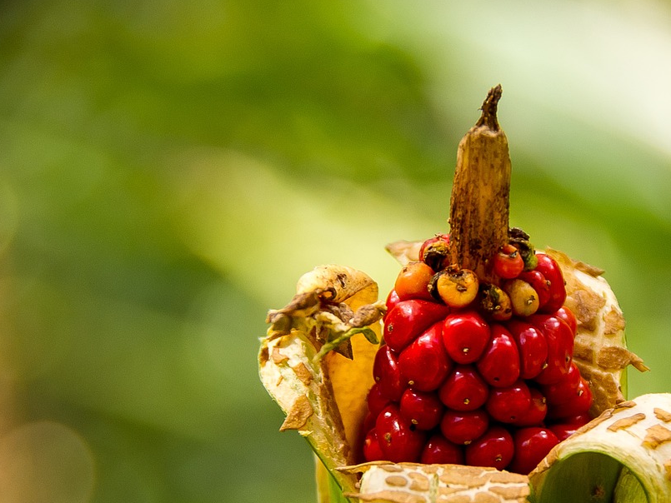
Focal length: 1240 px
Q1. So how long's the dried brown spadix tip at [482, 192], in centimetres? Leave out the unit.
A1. 3.4

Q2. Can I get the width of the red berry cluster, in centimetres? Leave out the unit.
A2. 4.2

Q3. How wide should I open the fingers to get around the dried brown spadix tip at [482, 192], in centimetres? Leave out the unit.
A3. 1.0

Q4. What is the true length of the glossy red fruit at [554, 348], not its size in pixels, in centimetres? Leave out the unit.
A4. 1.2

